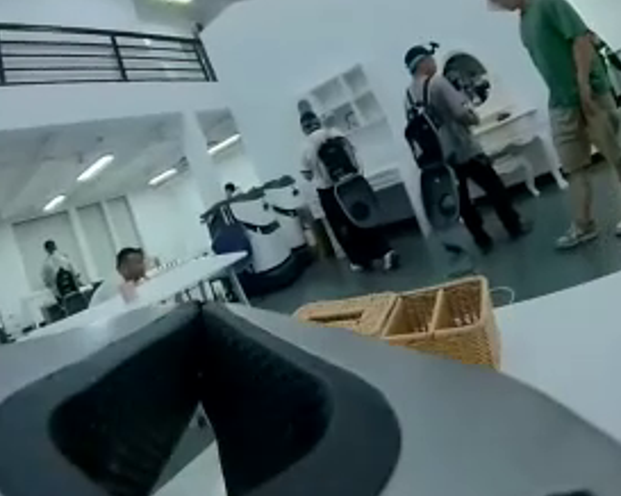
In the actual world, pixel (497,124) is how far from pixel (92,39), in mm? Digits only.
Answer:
4581
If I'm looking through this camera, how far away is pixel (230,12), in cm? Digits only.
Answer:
394.5
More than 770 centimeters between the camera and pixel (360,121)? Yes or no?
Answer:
no
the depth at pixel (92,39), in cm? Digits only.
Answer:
304.8
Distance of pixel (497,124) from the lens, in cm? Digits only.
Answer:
296.0
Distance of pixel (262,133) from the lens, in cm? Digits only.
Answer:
438.7
